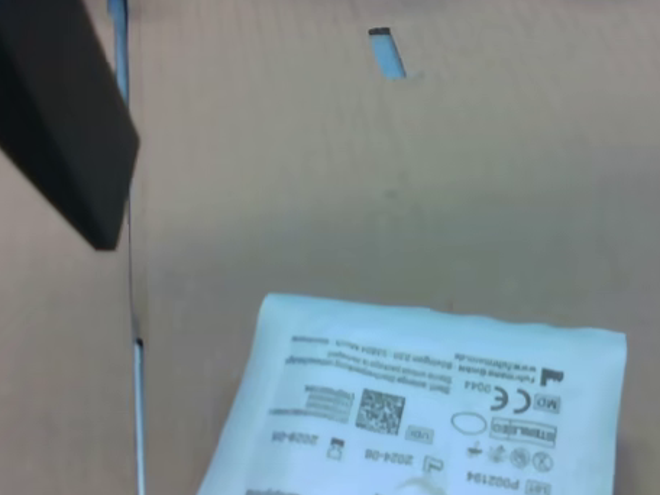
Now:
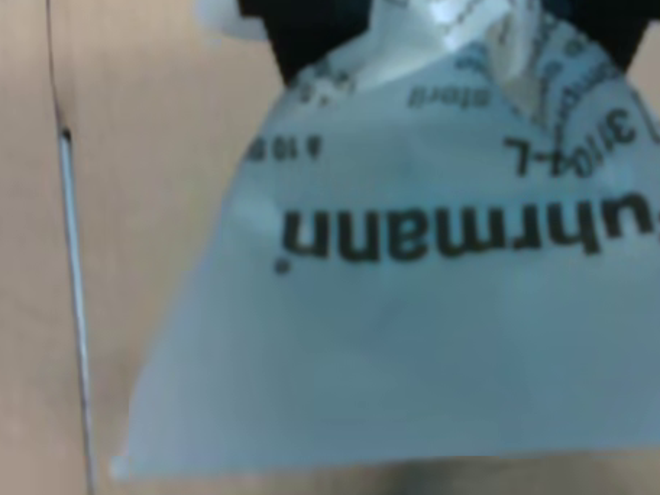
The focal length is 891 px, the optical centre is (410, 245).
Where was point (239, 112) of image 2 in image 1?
hidden
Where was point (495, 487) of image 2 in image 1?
out of view
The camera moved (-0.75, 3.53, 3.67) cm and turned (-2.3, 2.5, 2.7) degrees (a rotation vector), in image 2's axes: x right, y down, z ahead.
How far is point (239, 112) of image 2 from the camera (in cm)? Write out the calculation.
Same point in image 1: hidden, so can't triangulate
Depth by eye ≈ 17.8 cm
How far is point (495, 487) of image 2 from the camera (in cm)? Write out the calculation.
Same point in image 1: out of view, so can't triangulate
Depth by eye ≈ 13.3 cm
